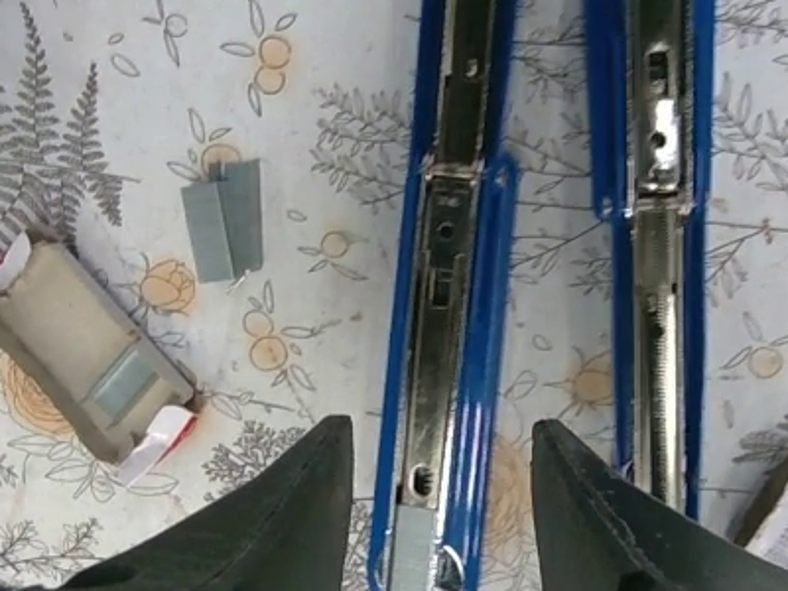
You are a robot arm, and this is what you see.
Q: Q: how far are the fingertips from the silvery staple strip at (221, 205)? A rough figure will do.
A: 119 millimeters
